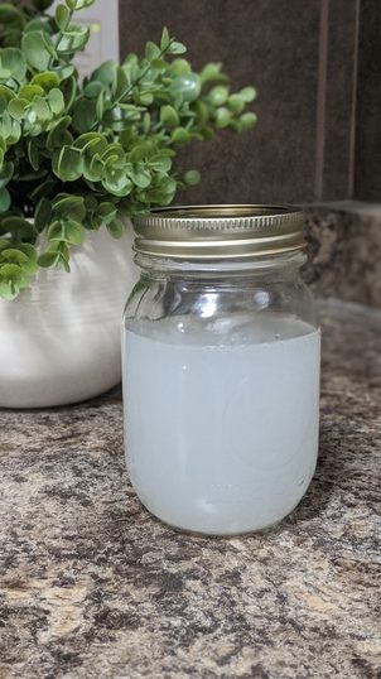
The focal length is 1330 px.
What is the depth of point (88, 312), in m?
0.718
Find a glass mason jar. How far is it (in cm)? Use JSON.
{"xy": [221, 367], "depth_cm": 54.9}
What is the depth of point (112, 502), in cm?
61.4
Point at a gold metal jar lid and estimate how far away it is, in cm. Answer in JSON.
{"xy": [220, 231], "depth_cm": 53.0}
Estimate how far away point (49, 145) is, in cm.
66.1
